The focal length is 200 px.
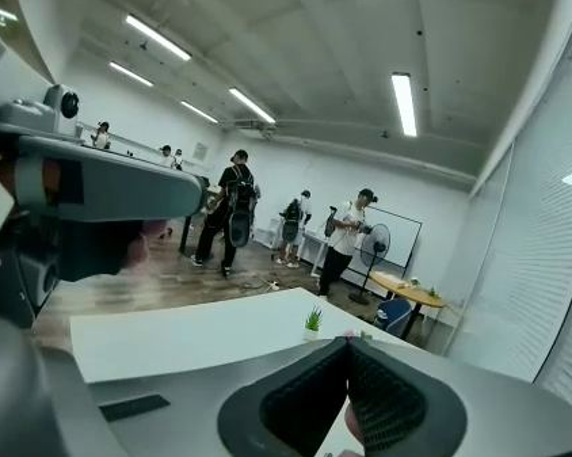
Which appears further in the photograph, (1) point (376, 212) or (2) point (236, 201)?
(1) point (376, 212)

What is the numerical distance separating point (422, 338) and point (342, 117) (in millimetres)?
4696

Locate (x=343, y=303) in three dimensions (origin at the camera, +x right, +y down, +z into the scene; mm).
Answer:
(897, 1227, 3121)

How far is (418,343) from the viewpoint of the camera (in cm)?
213.9

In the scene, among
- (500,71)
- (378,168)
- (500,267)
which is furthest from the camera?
(378,168)

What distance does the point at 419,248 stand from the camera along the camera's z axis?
315.4cm

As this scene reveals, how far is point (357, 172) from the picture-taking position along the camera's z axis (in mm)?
4236

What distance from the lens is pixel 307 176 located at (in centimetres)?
506.2

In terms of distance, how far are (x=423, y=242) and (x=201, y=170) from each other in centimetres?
707.6

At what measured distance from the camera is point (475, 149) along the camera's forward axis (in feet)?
8.16

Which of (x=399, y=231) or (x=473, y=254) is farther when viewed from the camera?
(x=399, y=231)

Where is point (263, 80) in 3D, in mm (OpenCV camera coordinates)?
(-663, -3281, 4197)

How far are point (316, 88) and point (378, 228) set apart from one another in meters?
3.11

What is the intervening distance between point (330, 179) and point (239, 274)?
2.91m

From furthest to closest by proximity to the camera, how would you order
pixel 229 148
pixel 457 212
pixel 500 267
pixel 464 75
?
pixel 229 148
pixel 457 212
pixel 464 75
pixel 500 267

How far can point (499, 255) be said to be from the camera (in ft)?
2.51

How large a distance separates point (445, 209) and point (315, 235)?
2.67m

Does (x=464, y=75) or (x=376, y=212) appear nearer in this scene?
(x=464, y=75)

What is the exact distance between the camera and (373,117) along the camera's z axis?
378.3cm

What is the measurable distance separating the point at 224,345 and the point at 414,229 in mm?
3534

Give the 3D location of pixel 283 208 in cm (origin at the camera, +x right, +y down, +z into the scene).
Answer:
(-6.1, -52.1, 535.6)

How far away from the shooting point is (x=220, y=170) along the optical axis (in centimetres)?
754.3

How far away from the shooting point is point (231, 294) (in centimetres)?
248.7
